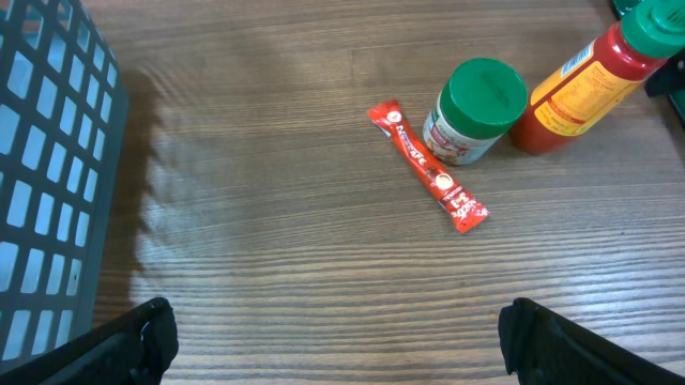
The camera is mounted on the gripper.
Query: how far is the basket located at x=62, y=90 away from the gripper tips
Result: 0.267 metres
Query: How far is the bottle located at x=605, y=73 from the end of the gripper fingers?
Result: 0.277 metres
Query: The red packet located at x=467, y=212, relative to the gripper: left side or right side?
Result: right
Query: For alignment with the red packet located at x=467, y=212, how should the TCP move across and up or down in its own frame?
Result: right 0.116 metres / down 0.086 metres
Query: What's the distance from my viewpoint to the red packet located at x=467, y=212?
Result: 0.324 metres
